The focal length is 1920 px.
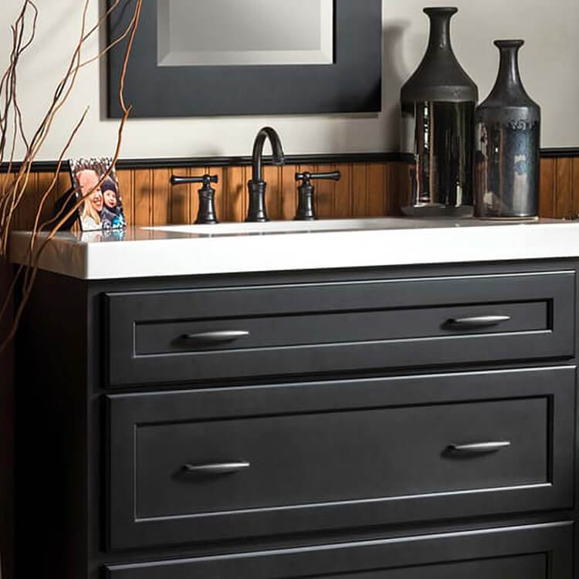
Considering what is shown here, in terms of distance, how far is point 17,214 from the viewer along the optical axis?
4053 mm

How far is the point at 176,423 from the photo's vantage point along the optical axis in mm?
3524

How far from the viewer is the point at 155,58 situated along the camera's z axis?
4.15 m

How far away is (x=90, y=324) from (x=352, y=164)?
1202 millimetres

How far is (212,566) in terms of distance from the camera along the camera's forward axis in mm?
3598

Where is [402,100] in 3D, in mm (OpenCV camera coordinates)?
(258, -431, 4386)

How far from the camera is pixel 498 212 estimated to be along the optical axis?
4.14m

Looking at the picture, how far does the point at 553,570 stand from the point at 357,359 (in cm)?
65

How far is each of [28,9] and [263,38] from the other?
1.81ft

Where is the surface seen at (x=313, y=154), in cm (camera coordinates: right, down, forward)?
(6, -31, 440)

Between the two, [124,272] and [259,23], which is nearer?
[124,272]

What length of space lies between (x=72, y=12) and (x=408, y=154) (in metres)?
0.85

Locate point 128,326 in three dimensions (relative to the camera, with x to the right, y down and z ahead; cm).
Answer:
(-29, 7, 343)

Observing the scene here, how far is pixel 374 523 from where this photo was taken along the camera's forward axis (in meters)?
3.72

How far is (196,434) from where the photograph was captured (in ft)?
11.6

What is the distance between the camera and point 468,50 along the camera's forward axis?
453 centimetres

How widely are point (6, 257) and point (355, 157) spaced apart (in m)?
0.88

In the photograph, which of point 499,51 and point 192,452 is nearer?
point 192,452

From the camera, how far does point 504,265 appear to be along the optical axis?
150 inches

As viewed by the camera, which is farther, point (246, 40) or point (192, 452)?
point (246, 40)

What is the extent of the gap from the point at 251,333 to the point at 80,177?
594mm
